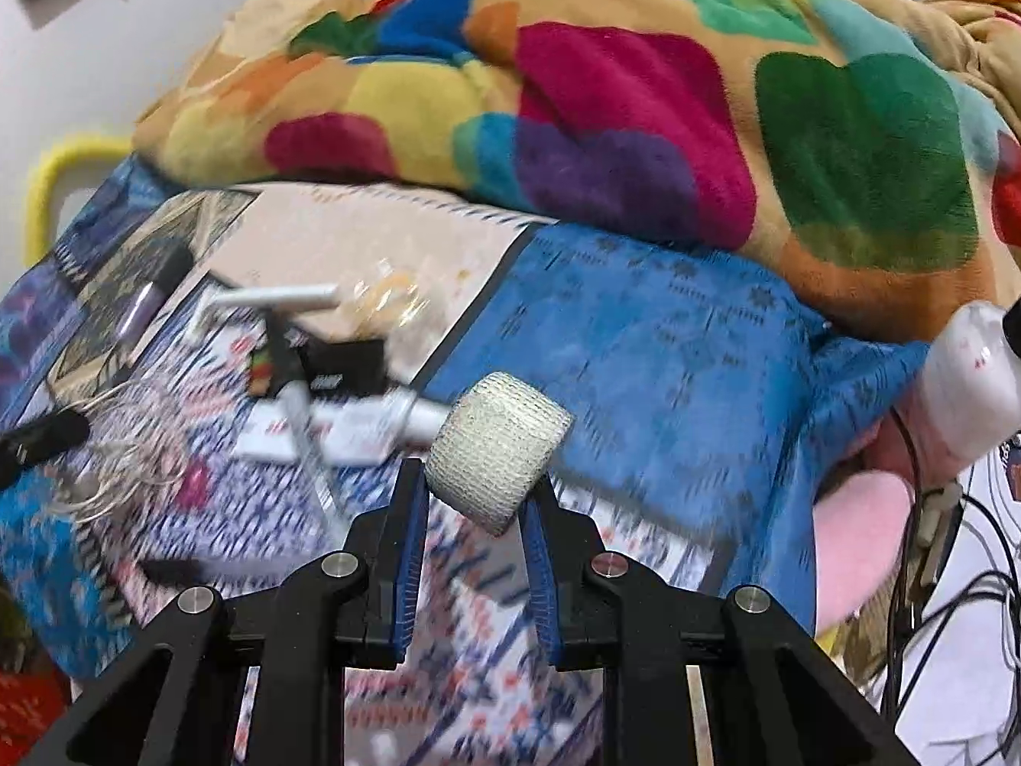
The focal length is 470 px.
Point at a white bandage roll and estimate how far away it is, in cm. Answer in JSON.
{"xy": [494, 446], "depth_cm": 10.3}
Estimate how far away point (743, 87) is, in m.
0.198
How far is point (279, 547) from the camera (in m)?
0.166
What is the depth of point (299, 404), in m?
0.182
